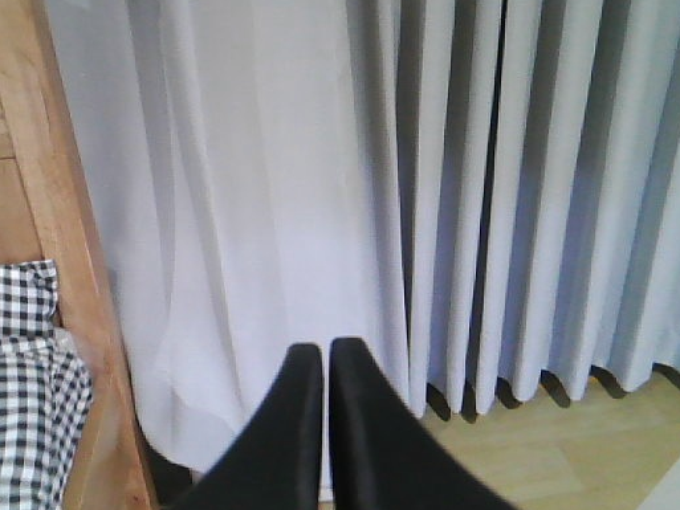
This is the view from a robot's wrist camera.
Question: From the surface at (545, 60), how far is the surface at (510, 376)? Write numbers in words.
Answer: twenty-six inches

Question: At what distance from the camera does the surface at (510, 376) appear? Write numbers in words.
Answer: fifty-six inches

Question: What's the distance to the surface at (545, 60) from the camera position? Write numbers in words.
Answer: forty-three inches

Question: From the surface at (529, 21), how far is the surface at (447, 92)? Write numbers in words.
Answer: six inches

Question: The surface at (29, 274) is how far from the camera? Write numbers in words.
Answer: thirty-four inches

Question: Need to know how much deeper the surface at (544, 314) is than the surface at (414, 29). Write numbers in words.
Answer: twelve inches

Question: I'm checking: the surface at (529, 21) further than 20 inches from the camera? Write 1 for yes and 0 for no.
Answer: 1

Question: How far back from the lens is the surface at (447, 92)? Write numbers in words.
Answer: forty-two inches

